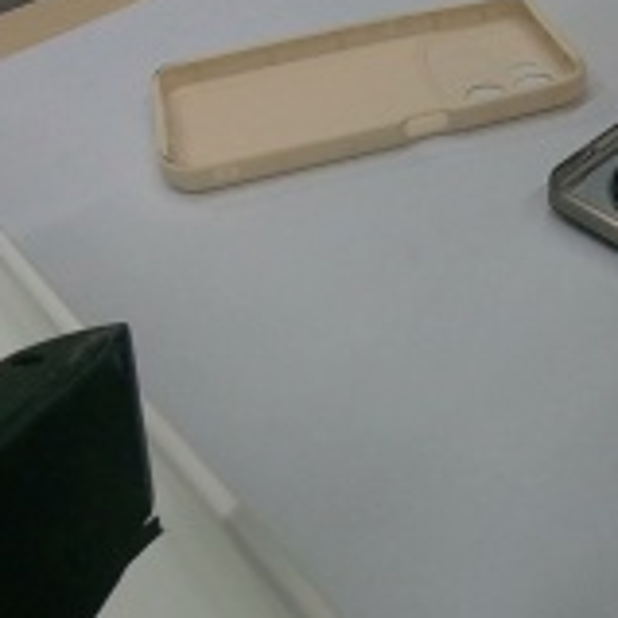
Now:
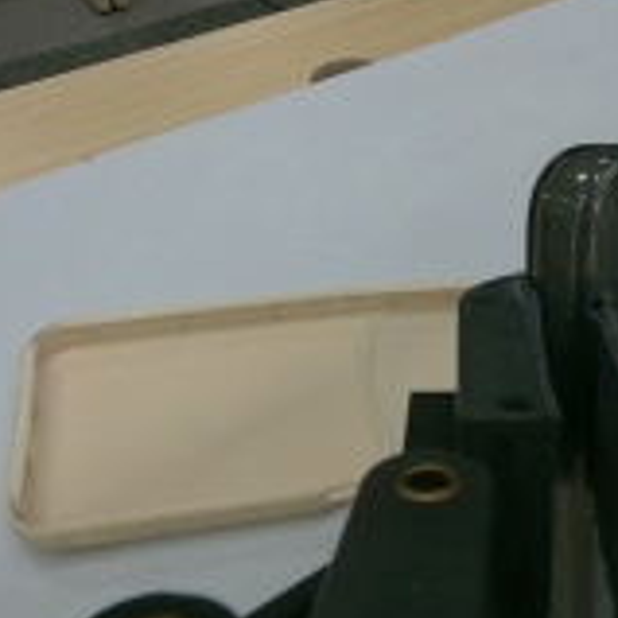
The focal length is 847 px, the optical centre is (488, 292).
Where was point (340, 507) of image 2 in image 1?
[418, 138]
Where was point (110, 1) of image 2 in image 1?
hidden
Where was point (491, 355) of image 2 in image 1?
on the gripper
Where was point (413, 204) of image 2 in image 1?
out of view
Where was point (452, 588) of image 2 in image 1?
on the gripper
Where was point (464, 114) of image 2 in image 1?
out of view
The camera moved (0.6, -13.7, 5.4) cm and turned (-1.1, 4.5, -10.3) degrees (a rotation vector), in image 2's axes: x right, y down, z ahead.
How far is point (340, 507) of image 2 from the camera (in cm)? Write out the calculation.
Same point in image 1: (418, 138)
Lens distortion: small
With the camera's turn undone = (418, 138) rotated by (1.1, -4.5, 10.3) degrees = (381, 104)
Disparity in y = 104 - 507 = -403 px
Pixels from centre = 104 - 292 = -188 px
Depth = (focal length × move down - pixels from centre × move ahead) / disparity = (847 × (-13.7) - (-188) × 5.4) / (-403) = (-11603.9 - (-1015.2)) / (-403) = -10588.7 / (-403) = 26.3 cm
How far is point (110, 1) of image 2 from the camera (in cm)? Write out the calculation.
Same point in image 1: hidden, so can't triangulate
Depth ≈ 164.1 cm
